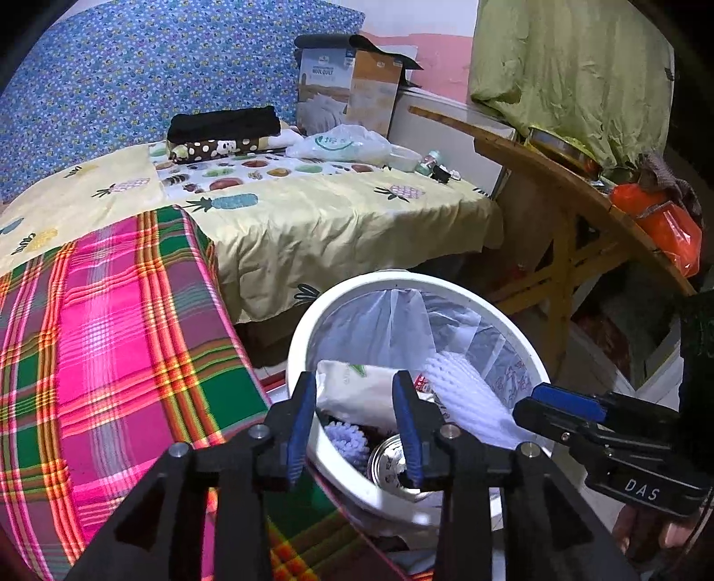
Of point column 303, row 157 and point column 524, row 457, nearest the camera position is point column 524, row 457.
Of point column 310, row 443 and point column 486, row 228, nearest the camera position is point column 310, row 443.
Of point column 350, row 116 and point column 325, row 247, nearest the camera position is point column 325, row 247.
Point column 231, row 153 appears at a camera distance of 785 mm.
